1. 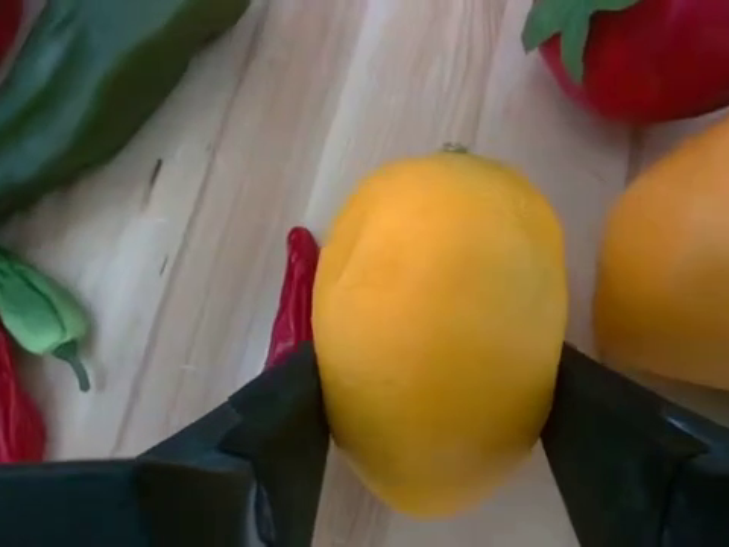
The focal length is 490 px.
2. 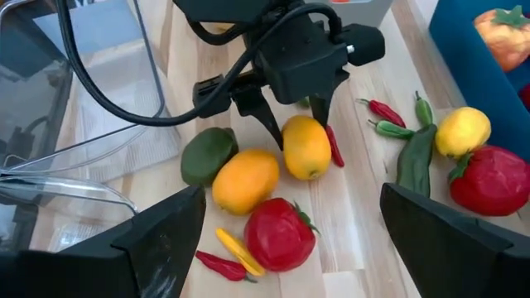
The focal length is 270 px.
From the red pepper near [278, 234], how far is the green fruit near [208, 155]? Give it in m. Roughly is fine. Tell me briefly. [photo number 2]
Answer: Just about 0.11 m.
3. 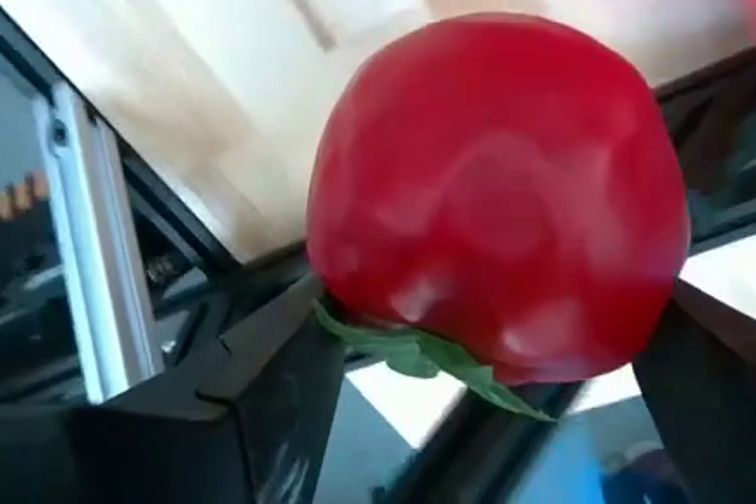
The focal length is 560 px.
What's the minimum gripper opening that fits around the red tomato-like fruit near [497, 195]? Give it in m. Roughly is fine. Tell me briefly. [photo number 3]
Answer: Probably around 0.06 m.
